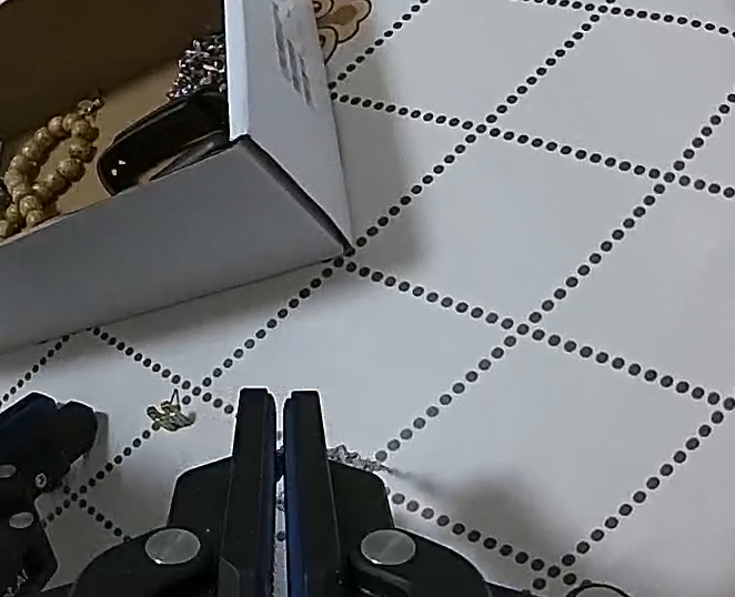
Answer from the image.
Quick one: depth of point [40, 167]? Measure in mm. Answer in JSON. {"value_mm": 286}
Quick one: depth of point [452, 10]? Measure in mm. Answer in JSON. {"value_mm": 235}
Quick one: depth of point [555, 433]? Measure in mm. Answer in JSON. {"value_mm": 179}
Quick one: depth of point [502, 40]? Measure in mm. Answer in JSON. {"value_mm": 223}
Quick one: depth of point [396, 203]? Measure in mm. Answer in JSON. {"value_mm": 218}
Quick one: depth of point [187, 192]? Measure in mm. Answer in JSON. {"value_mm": 170}
